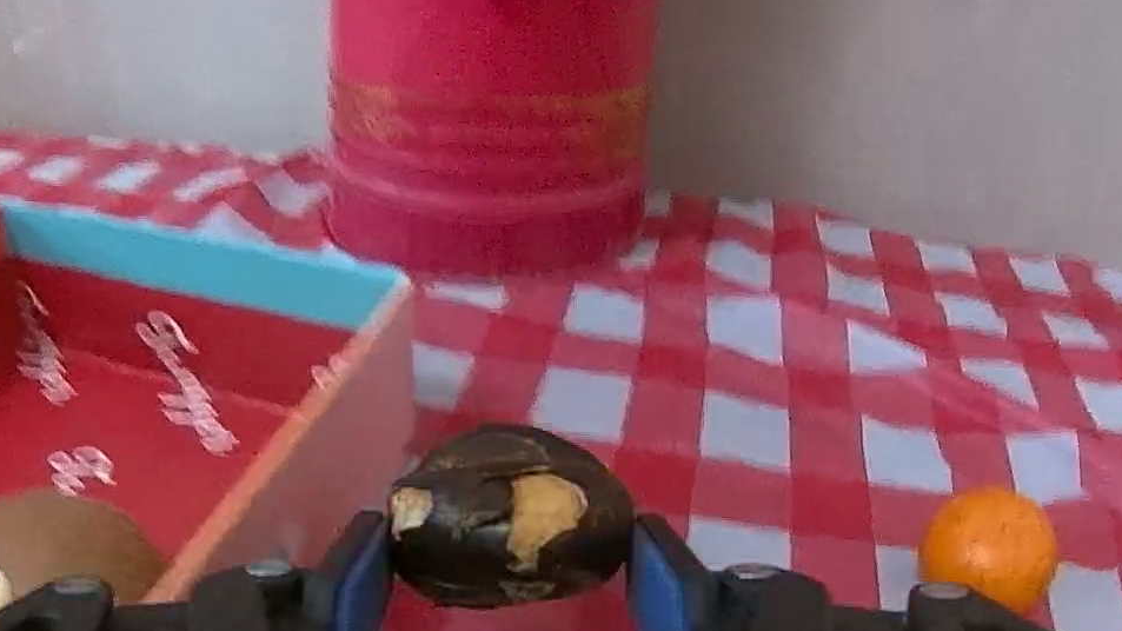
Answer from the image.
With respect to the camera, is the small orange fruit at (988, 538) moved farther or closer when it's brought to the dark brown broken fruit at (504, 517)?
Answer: closer
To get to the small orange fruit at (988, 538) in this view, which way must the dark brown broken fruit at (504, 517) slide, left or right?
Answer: right
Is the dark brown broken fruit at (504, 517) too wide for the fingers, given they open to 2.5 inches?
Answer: no
